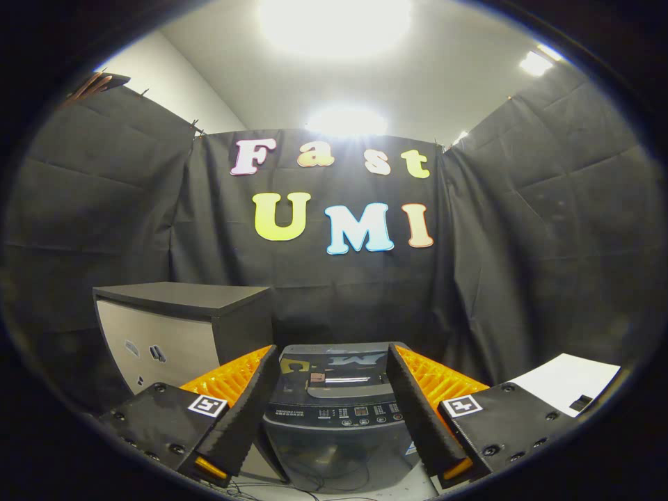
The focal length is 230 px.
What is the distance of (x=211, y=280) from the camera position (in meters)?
1.067

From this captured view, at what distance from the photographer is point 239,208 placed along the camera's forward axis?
46.71 inches

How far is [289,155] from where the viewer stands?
4.261 ft

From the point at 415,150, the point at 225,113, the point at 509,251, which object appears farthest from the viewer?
the point at 225,113

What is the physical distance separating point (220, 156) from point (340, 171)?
77.3 centimetres

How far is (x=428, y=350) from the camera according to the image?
1.124m

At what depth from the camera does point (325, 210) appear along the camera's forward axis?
123.2cm

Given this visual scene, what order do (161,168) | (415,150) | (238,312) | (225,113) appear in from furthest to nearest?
(225,113) → (415,150) → (161,168) → (238,312)

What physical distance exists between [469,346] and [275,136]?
1826 mm

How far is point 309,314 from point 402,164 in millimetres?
1196

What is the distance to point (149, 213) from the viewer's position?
88.0 cm

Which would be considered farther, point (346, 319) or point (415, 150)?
point (415, 150)

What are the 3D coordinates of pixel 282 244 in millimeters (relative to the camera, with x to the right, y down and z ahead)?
(-269, -37, 1181)

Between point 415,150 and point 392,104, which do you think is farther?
point 392,104

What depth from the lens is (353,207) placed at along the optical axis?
1.244 meters

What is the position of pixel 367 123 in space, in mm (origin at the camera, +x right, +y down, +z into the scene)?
(384, -1760, 2326)

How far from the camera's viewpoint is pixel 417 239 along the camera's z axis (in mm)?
1243

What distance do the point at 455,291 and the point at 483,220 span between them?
459 mm

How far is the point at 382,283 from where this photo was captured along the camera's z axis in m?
1.159

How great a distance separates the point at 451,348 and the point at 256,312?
3.819ft

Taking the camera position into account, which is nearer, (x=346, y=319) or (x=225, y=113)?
(x=346, y=319)

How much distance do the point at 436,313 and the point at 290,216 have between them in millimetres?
1041

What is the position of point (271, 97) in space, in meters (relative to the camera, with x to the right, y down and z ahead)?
(-0.691, -1.914, 1.865)
